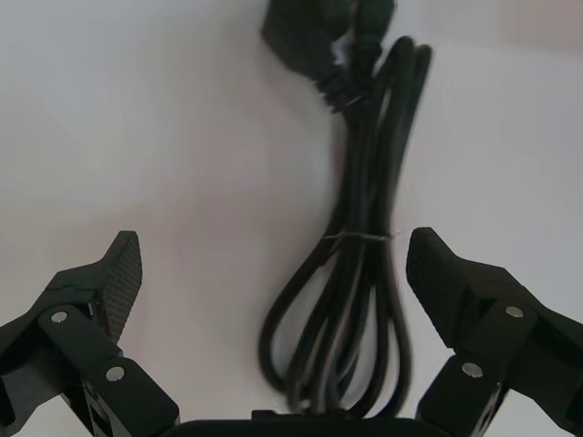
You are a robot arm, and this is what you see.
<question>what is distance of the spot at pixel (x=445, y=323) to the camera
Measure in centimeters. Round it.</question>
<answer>13</answer>
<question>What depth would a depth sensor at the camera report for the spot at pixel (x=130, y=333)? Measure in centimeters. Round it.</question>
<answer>17</answer>
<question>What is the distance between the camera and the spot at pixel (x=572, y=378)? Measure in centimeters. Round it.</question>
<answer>10</answer>
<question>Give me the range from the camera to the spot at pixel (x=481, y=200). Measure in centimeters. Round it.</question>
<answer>21</answer>
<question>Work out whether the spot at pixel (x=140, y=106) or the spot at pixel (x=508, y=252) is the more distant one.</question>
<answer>spot at pixel (x=508, y=252)</answer>
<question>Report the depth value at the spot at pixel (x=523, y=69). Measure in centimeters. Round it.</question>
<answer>22</answer>
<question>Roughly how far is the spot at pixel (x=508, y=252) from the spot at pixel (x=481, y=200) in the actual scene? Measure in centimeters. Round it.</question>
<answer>3</answer>
